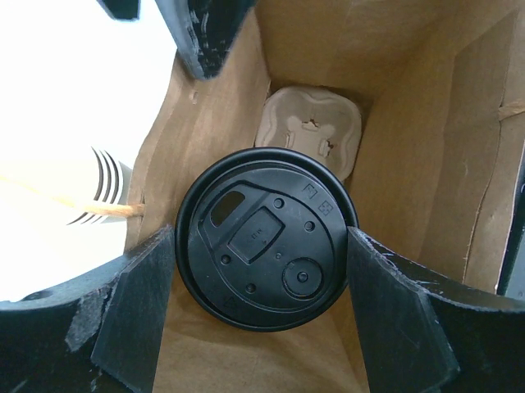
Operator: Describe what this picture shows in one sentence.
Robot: A black plastic drink lid is between two dark gripper fingers inside an open brown cardboard box, with a white fork and a thin wooden stick to the left.
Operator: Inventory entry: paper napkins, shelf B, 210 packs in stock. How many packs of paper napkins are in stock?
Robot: 210 packs
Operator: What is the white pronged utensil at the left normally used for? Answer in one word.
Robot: eating
Operator: width check, the takeout coffee at column 262, row 237 vs 9.9 cm: is it wider
(yes/no)
Robot: no
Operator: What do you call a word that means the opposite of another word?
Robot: an antonym
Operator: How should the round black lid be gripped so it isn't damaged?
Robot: gently, by its rim
